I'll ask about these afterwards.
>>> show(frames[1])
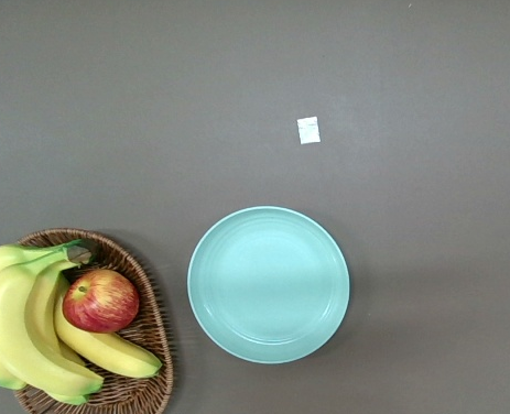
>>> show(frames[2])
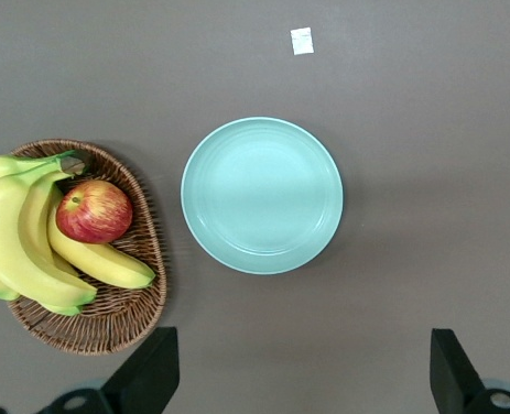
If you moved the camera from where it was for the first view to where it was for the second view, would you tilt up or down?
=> down
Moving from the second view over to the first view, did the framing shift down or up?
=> up
